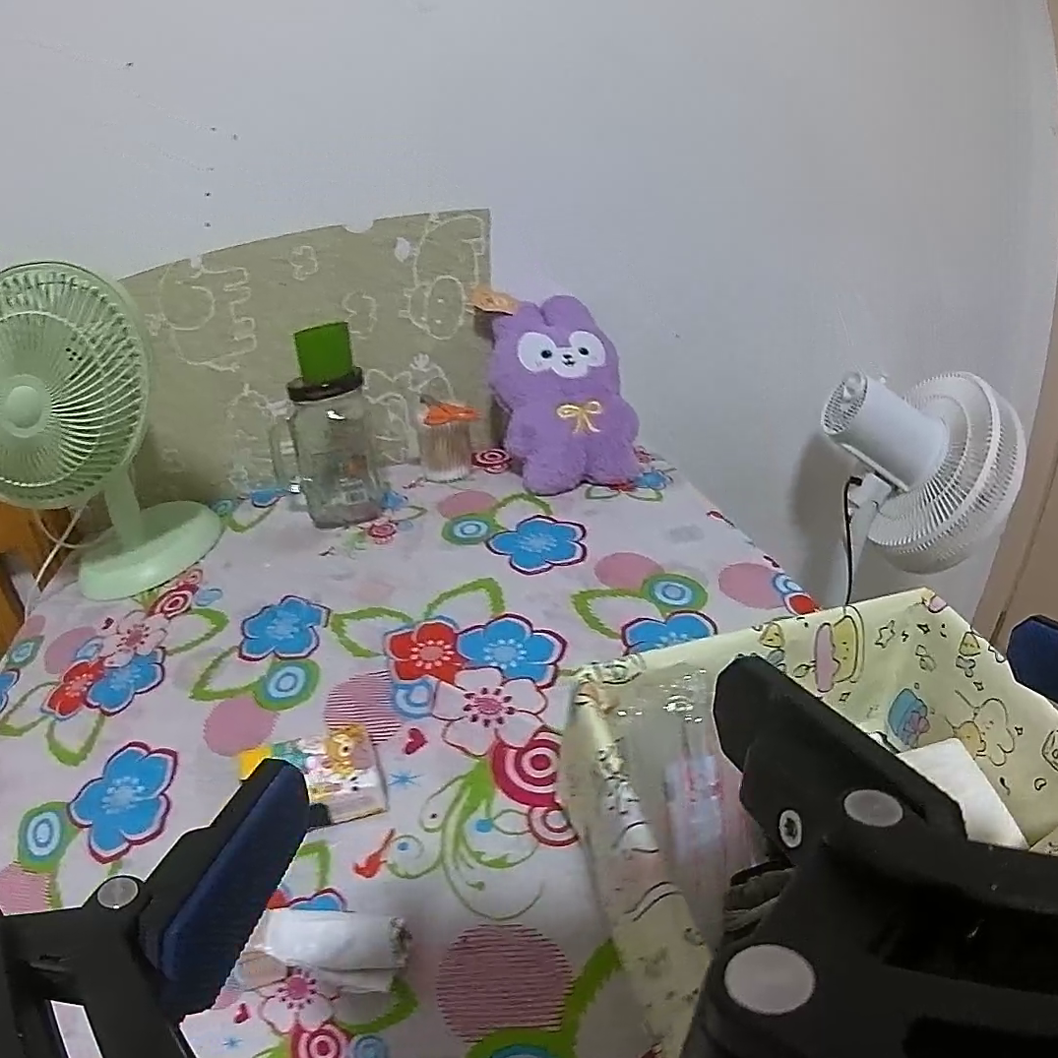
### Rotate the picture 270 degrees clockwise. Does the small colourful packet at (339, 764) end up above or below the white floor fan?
below

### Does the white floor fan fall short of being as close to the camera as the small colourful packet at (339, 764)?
yes

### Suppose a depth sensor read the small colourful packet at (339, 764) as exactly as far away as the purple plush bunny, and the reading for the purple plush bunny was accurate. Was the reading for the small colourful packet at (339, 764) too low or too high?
too high

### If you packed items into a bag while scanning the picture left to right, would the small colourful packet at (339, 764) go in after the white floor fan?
no

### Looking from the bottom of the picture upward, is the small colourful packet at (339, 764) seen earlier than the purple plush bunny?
yes

